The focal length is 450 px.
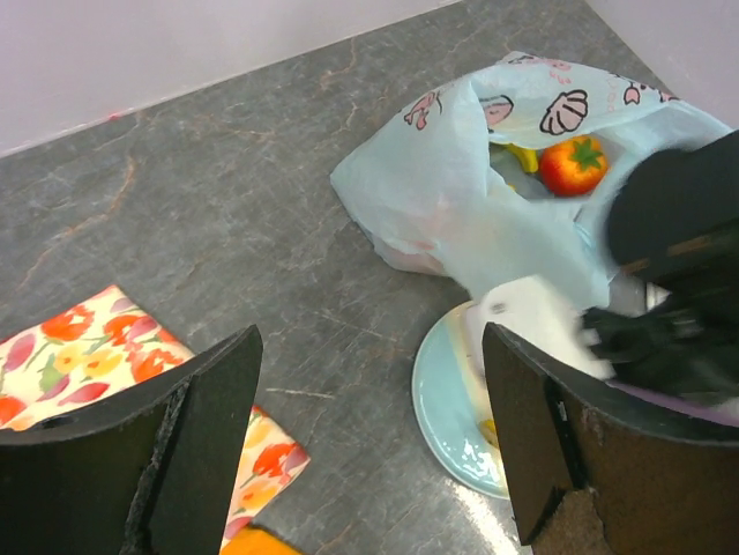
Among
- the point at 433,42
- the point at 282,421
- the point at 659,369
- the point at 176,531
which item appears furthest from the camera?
the point at 433,42

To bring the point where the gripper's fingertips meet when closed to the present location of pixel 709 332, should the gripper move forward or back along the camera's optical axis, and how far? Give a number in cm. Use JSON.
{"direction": "forward", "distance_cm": 4.4}

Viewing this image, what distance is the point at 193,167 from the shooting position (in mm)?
523

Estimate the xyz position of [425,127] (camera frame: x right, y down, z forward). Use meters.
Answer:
(0.044, -0.134, 0.400)

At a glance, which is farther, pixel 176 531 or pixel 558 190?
pixel 558 190

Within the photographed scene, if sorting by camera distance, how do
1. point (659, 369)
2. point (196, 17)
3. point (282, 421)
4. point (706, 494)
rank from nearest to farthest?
point (706, 494)
point (659, 369)
point (282, 421)
point (196, 17)

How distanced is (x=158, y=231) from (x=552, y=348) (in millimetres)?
426

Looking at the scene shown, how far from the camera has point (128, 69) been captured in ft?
1.628

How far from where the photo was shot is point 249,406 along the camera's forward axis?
5.33 inches

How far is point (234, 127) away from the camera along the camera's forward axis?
1.811ft

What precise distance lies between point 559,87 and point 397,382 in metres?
0.318

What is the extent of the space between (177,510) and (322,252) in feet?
1.423

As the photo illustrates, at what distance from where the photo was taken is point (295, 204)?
529 millimetres

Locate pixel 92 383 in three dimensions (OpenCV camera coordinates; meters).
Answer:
(-0.250, 0.092, 0.395)

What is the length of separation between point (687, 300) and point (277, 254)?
40.0cm

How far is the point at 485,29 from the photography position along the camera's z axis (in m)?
0.692

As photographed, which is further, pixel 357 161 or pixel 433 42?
pixel 433 42

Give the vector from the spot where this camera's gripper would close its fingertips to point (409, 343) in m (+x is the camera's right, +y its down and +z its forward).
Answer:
(0.038, 0.052, 0.342)

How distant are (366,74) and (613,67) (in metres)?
0.405

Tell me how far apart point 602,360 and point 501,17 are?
26.11 inches

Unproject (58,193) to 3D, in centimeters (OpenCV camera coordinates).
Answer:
(-34.5, -9.2, 48.5)

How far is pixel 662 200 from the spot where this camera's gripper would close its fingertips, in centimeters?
12.0

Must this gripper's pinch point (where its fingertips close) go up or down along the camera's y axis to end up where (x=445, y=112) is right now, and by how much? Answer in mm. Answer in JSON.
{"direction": "up", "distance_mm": 159}

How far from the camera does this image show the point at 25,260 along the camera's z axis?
1.491ft

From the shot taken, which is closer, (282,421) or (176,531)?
(176,531)

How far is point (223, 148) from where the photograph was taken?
539 mm

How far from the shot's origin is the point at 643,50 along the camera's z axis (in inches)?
29.67
